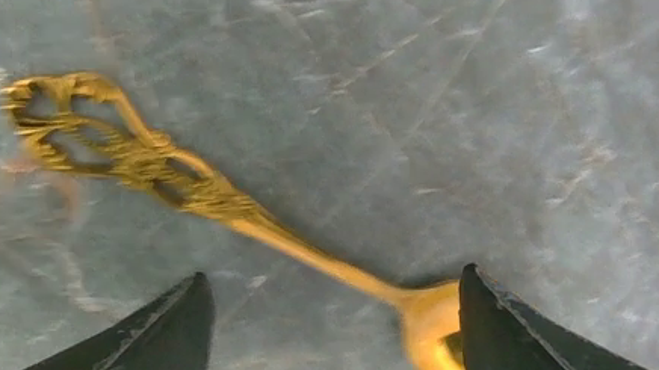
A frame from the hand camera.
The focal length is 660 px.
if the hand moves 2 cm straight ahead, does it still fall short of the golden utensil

no

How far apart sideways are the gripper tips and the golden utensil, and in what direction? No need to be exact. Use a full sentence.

Measured sideways from the fingers, the position of the golden utensil is 4 cm to the left.

